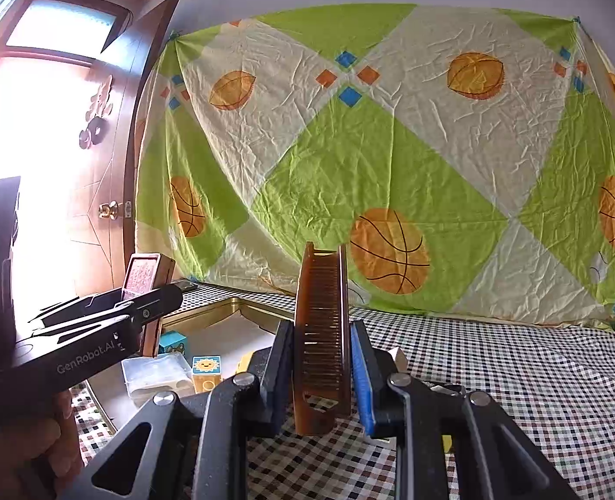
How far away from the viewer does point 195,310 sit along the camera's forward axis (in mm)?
365

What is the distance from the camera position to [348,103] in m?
0.472

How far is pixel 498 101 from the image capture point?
0.361 m

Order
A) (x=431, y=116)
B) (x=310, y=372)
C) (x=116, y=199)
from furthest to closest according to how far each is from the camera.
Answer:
(x=116, y=199) → (x=431, y=116) → (x=310, y=372)

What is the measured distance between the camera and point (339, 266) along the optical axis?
5.36 inches

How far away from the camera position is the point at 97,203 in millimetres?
798

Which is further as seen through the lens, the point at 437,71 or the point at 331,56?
the point at 331,56

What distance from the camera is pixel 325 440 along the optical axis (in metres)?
0.191

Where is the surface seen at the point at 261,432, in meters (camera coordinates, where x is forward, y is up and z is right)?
(0.064, -0.053, -0.014)

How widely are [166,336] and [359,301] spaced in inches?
14.78

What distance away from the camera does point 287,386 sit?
0.289 ft

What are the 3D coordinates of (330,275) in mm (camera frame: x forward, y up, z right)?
(133, -13, 12)

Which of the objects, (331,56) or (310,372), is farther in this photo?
(331,56)

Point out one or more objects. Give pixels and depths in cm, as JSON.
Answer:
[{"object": "gold tray", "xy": [225, 308], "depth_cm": 41.7}, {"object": "comb", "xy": [323, 342], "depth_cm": 10.9}]

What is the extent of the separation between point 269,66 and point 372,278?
0.538 metres

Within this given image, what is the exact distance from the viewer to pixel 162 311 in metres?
0.151

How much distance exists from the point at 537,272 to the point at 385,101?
0.442 m

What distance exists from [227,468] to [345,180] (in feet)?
1.616
